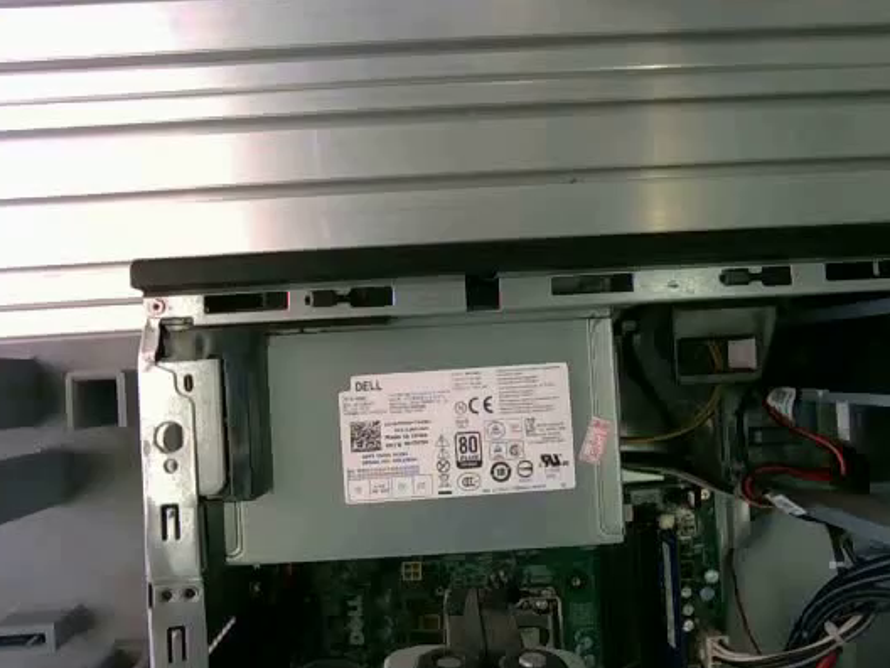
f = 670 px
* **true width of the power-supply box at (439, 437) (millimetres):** 77
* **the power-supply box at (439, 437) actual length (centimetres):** 11.5
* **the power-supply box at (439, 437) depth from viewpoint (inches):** 8.8
